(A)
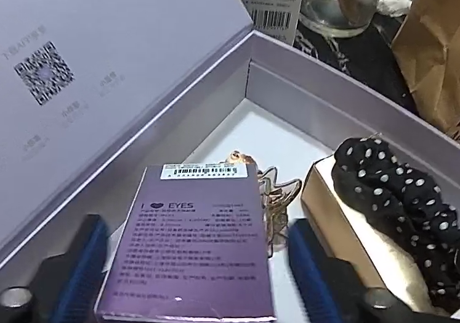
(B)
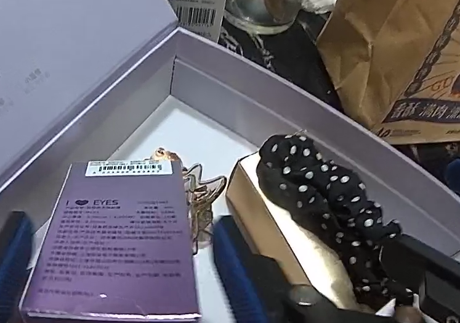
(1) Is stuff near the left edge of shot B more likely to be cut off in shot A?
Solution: No.
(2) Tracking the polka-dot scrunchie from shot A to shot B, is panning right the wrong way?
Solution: Yes.
